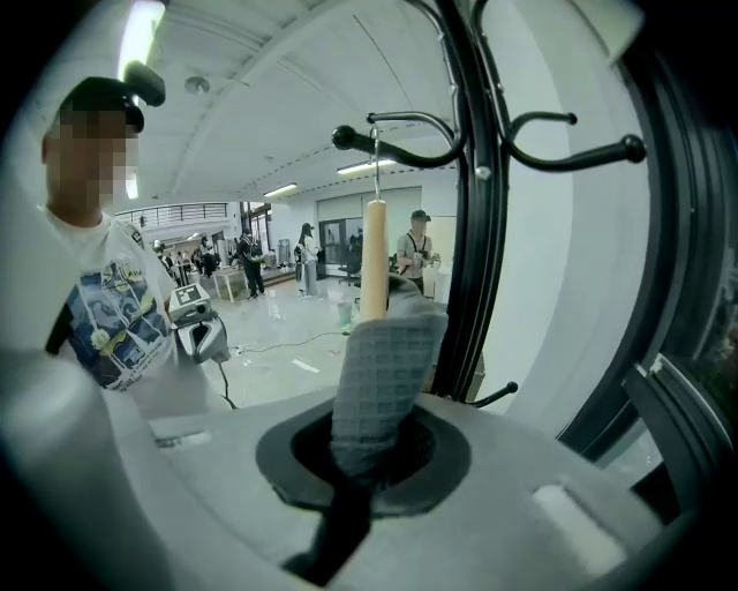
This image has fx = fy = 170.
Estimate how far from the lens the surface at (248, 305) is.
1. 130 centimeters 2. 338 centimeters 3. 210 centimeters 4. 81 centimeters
2
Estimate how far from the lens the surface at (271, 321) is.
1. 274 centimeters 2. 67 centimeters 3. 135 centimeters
1
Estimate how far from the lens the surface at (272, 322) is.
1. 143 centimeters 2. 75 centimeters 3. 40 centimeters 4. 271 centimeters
4
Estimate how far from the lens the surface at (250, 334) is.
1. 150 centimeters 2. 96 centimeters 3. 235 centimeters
3
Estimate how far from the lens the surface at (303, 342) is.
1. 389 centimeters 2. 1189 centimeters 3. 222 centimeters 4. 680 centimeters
3
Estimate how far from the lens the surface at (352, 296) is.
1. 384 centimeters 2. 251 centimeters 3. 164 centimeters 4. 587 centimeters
1
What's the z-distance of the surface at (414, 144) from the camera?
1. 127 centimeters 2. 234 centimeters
2
